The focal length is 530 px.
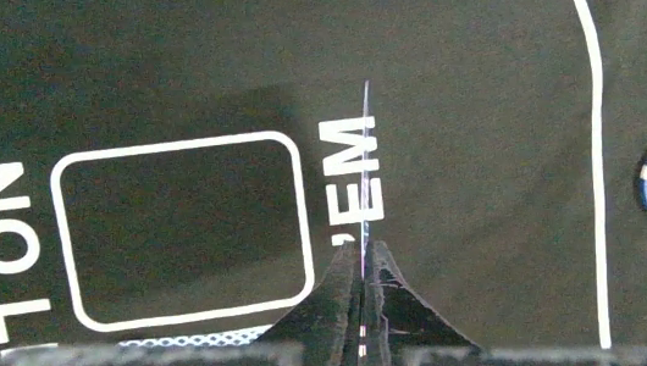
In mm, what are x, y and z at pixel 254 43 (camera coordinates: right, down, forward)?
(-26, -53, 204)

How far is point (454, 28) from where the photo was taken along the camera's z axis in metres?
0.205

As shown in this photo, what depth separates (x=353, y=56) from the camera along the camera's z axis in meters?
0.205

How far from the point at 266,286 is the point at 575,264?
0.132 m

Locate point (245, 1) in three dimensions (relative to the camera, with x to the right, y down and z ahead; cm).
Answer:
(-2.9, -6.9, 20.2)

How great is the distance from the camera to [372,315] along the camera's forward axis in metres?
0.090

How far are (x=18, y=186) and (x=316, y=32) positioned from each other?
12.7 cm

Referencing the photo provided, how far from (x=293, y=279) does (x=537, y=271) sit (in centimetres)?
10.4

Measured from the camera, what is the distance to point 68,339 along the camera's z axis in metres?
0.217

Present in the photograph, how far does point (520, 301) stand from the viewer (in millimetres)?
220

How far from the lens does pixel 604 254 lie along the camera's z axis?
218mm

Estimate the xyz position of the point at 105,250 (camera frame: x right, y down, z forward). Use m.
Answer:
(-0.084, 0.026, 0.213)

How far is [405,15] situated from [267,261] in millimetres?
112

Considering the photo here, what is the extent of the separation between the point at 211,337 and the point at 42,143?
9.9 cm

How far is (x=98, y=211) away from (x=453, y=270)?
0.144m

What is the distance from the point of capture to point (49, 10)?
0.202 meters

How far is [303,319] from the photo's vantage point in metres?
0.089

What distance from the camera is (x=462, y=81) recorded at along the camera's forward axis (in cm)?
20.7
